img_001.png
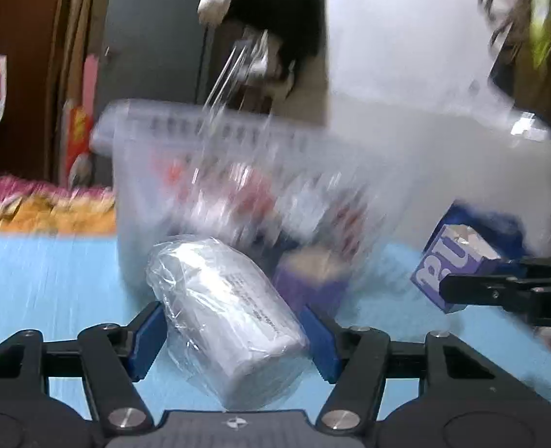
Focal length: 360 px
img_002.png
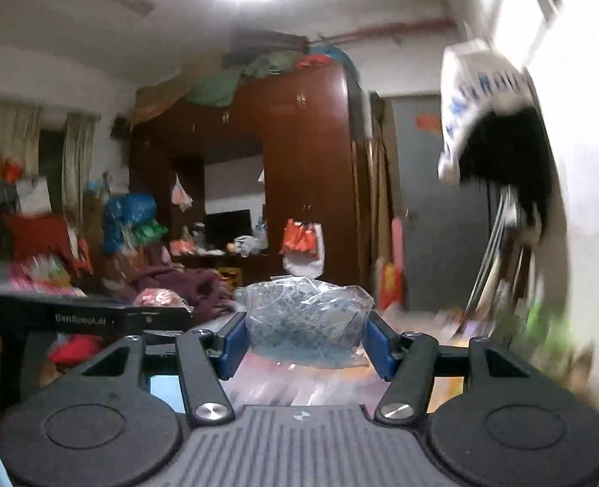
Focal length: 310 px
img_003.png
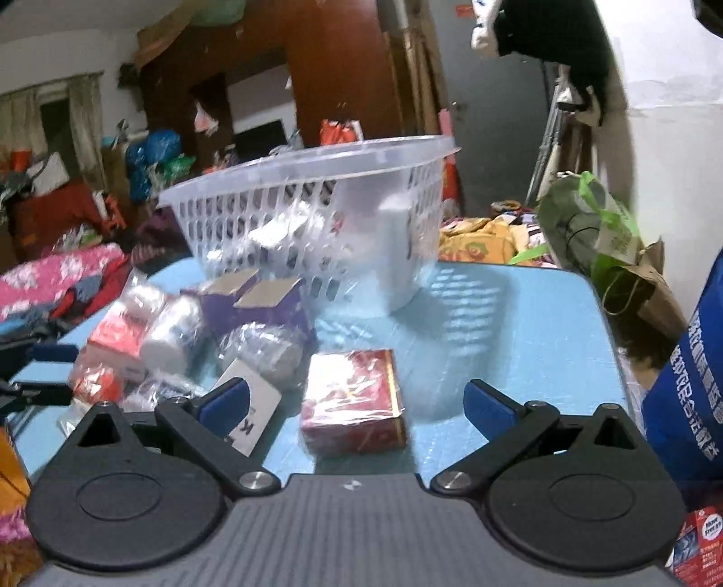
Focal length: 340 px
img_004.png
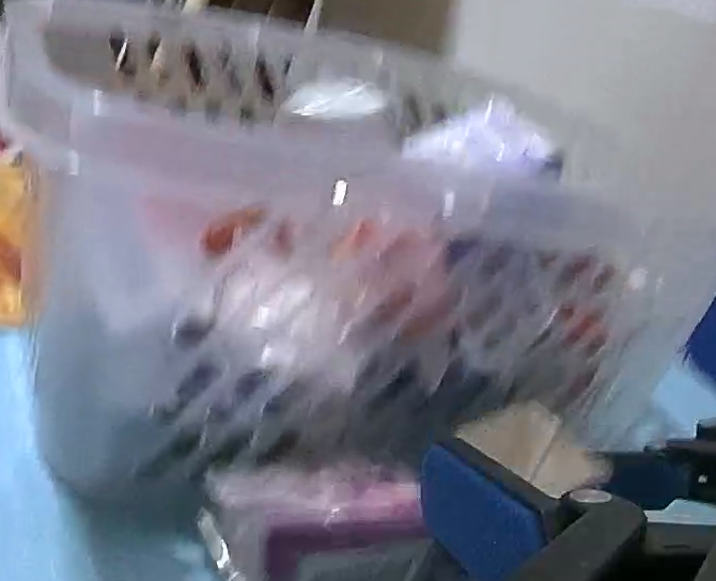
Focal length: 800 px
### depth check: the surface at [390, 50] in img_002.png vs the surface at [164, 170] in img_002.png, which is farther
the surface at [164, 170] in img_002.png

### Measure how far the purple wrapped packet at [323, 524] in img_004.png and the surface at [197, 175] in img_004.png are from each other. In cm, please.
approx. 9.9cm

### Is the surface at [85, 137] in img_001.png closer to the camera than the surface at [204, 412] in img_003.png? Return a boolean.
false

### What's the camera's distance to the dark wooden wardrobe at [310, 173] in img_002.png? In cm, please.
approx. 250.2cm

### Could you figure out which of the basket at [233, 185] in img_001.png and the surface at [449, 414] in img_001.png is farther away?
the basket at [233, 185] in img_001.png

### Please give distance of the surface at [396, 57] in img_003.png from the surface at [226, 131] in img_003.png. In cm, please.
approx. 193.6cm

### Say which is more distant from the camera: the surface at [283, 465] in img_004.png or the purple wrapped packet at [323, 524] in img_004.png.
the surface at [283, 465] in img_004.png

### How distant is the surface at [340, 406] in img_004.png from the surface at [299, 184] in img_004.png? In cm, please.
approx. 8.7cm

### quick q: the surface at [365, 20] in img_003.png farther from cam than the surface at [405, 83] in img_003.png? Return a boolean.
false

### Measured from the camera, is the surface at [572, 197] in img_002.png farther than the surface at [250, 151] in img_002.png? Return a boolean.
false

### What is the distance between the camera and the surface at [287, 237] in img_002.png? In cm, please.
approx. 254.9cm

